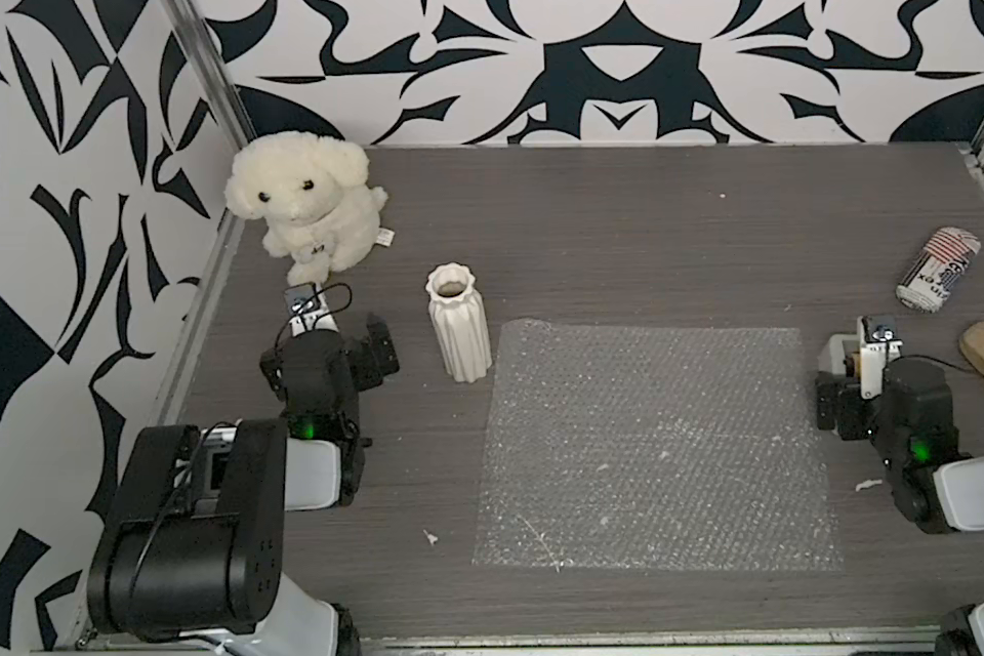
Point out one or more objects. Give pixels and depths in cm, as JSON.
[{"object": "white plush dog toy", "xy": [314, 200], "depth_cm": 94.8}]
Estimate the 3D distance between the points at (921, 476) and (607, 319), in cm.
43.3
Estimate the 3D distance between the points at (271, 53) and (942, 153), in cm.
105.1
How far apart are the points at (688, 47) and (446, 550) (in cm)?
74.8
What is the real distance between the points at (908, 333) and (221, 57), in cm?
103.3
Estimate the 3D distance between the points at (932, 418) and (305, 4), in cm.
92.7
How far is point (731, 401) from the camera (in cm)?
95.5
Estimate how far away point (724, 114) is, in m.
1.227
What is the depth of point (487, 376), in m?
0.973
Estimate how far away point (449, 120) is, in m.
1.224
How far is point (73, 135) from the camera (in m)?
0.858
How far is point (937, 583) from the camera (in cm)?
82.1
